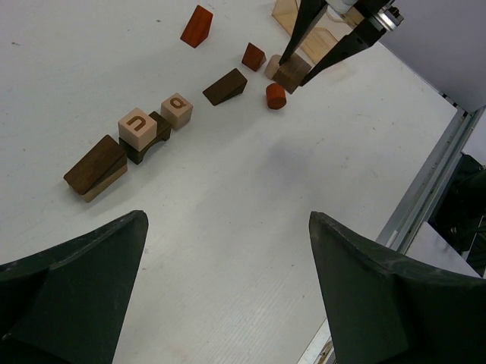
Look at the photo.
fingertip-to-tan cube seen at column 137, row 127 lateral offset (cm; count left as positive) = 10.5
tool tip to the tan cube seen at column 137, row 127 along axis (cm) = 17.1
